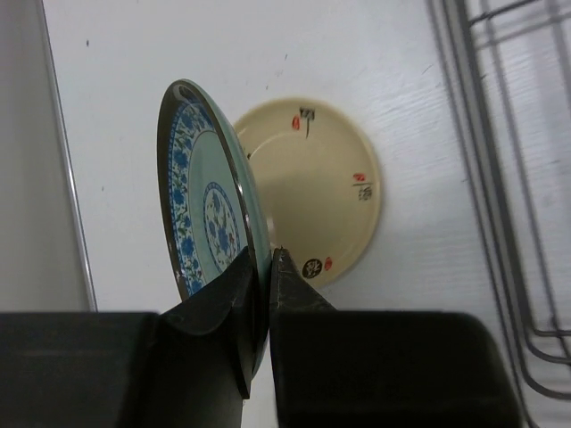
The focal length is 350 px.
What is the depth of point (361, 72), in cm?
25.9
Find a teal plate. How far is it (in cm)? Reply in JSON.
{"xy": [205, 214], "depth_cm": 20.5}
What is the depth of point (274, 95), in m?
0.293
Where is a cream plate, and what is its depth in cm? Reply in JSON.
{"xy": [312, 192], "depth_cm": 28.0}
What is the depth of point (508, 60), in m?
0.217
